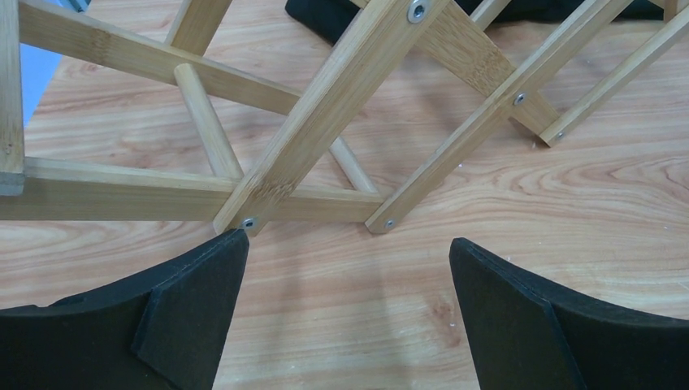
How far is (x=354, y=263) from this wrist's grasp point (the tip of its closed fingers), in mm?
82

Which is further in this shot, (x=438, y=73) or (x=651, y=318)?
(x=438, y=73)

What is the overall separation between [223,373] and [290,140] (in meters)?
0.15

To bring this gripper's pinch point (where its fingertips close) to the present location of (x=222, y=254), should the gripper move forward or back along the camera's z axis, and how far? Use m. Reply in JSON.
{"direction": "back", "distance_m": 0.027}

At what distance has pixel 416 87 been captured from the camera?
12.32 inches

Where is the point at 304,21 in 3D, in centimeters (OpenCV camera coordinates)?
(-4.8, -18.3, 36.0)

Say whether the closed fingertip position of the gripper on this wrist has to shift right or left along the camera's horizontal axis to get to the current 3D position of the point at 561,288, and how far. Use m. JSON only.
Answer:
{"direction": "right", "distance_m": 0.056}

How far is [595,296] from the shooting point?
8.32 inches

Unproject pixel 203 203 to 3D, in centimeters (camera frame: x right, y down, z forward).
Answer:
(-5.7, 0.2, 13.6)

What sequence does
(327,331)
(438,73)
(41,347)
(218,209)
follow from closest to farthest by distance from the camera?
(41,347) → (218,209) → (327,331) → (438,73)

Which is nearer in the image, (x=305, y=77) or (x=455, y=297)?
(x=455, y=297)

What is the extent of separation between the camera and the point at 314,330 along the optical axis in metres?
0.21

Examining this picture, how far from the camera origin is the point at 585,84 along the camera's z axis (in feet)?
1.01

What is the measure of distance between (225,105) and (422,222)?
0.20 m

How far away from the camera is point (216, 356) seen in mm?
120

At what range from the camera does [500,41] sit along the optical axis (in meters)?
0.34

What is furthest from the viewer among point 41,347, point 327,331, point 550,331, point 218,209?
point 327,331

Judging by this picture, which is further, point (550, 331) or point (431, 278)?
point (431, 278)

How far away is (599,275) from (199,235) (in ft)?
0.86

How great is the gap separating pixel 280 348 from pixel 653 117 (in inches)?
13.38

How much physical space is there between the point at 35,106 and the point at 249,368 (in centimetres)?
31.9

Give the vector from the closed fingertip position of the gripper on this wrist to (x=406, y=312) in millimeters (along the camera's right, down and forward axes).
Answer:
(34, 50, 61)

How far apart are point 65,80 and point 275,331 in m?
0.33

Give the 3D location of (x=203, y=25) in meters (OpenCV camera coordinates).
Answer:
(-0.082, -0.096, 0.193)

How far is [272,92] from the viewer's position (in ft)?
0.77

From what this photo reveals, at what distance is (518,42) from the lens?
34.3 centimetres

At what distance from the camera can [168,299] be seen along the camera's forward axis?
8.7 centimetres
